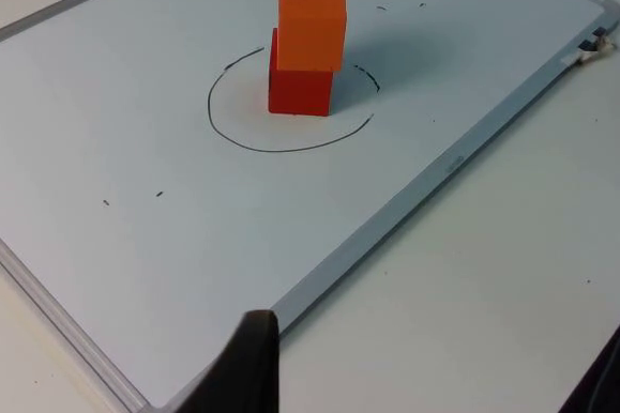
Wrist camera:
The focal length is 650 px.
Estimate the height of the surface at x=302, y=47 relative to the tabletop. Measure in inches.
3.2
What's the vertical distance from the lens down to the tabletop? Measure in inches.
15.2
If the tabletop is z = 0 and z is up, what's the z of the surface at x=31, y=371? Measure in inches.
0.0
